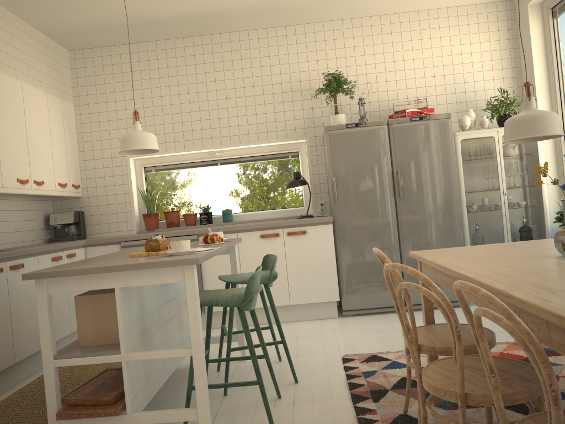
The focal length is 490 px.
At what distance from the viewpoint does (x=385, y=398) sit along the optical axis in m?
2.53

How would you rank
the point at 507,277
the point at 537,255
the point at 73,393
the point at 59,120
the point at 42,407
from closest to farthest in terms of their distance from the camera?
the point at 507,277
the point at 537,255
the point at 73,393
the point at 42,407
the point at 59,120

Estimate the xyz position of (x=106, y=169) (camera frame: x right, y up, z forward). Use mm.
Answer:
(-1830, 401, 5080)

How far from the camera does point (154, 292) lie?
2681 millimetres

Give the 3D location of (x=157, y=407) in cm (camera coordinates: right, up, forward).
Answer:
(-70, -112, 274)

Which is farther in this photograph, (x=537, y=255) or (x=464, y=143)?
(x=464, y=143)

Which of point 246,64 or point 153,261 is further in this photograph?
point 246,64

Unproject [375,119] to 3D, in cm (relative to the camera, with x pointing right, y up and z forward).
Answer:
(94, 90, 495)

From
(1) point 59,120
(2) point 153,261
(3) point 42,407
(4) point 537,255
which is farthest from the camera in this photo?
(1) point 59,120

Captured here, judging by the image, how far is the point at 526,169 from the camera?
14.6 feet

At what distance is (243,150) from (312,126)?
2.53 ft

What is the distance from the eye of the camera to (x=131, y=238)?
4.47m

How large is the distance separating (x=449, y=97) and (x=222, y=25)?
2.37 metres

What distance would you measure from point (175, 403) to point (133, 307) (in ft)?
2.50

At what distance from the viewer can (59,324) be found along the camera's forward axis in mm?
3954

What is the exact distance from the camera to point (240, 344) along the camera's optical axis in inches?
135

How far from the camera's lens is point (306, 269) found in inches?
174

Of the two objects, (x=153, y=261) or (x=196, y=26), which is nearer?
(x=153, y=261)

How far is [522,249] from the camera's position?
2.15 meters

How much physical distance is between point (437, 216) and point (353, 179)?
822mm

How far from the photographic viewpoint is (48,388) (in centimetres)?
219

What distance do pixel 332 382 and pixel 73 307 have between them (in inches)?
98.1

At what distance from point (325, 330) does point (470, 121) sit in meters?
2.30
